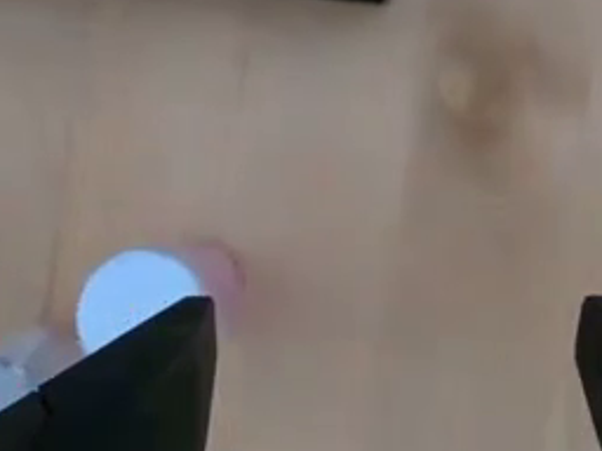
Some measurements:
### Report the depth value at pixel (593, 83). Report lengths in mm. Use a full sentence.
From where the picture was taken, pixel (593, 83) is about 205 millimetres away.

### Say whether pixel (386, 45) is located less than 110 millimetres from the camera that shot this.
No

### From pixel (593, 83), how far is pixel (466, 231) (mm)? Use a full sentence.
A straight line from pixel (593, 83) to pixel (466, 231) would be 53 millimetres long.

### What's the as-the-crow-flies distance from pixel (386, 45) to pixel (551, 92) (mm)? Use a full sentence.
From pixel (386, 45) to pixel (551, 92) it is 47 millimetres.

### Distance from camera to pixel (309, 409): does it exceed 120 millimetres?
Yes

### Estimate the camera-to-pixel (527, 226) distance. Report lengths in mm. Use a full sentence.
From where the picture was taken, pixel (527, 226) is about 207 millimetres away.

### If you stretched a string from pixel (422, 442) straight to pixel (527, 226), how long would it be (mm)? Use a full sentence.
The real-world distance between pixel (422, 442) and pixel (527, 226) is approximately 66 millimetres.

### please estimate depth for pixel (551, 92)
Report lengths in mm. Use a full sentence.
Seen from the camera, pixel (551, 92) lies at a depth of 205 millimetres.

